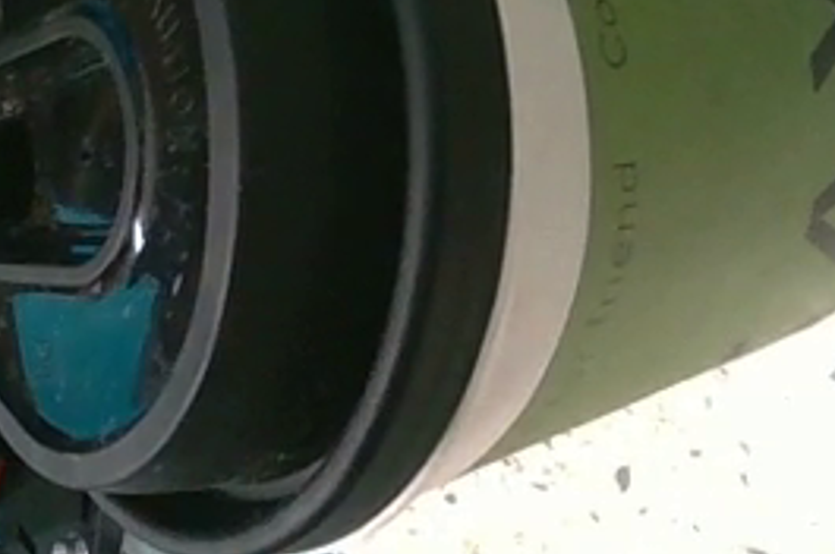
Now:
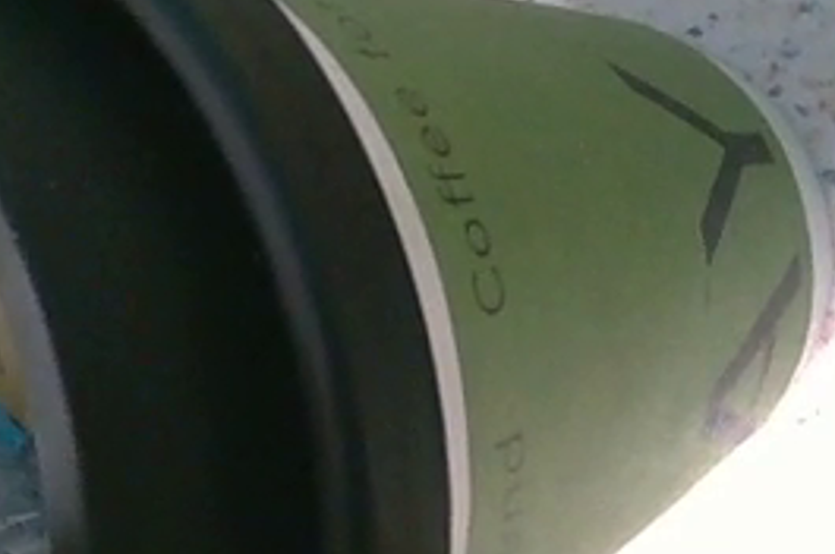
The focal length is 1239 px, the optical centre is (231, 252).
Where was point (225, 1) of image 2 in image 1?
moved
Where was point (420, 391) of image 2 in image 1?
moved
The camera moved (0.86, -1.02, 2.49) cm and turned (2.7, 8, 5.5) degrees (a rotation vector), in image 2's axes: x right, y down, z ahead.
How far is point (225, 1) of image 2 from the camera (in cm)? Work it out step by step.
Match in image 1: it moved, so can't triangulate
Depth by eye ≈ 8.3 cm
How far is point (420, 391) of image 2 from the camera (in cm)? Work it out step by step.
Match in image 1: it moved, so can't triangulate
Depth by eye ≈ 7.9 cm
